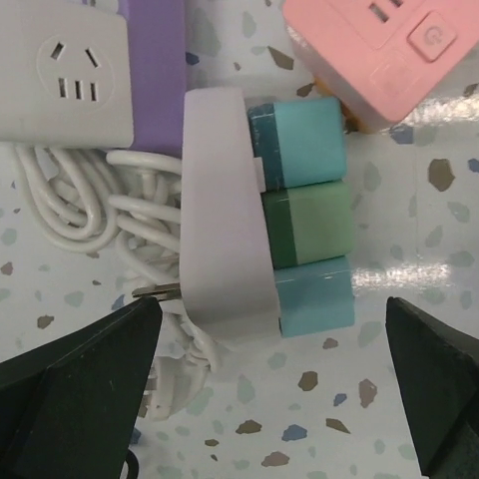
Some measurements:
If objects in the photo were listed from top to bottom, which of the pink socket block located at (396, 45) or the green plug located at (311, 222) would come earlier? Format: JSON Answer: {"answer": "the pink socket block"}
Gripper yanks the purple strip located at (152, 60) sideways, camera view: which way does it go, right or left? Format: JSON Answer: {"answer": "right"}
Assuming they are the same real size, which would fill less of this camera's frame, the light blue plug located at (316, 299) or the white socket strip located at (222, 215)? Format: JSON Answer: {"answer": "the light blue plug"}
When painting this scene from back to front, would the green plug located at (311, 222) be painted after the pink socket block located at (396, 45)? Format: JSON Answer: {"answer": "no"}
For an observer way out past the pink socket block located at (396, 45) and the light blue plug located at (316, 299), facing the camera, which would be the background object, the pink socket block located at (396, 45) or the light blue plug located at (316, 299)? Format: JSON Answer: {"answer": "the pink socket block"}
If this photo were printed on thin paper and held up to a light, would the pink socket block located at (396, 45) look to the right or left of the white socket strip located at (222, 215) when seen from the front? Format: JSON Answer: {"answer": "right"}
